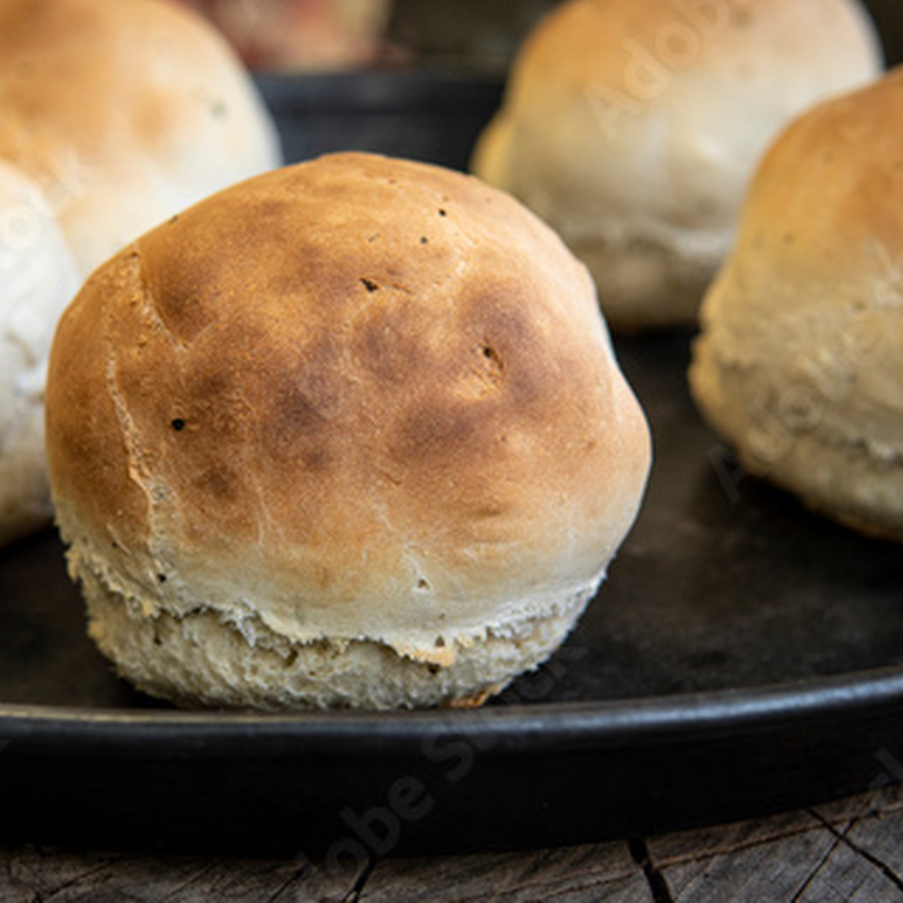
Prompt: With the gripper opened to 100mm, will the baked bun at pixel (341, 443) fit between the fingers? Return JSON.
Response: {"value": true}

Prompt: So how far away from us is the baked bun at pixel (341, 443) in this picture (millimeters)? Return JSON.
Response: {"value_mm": 283}

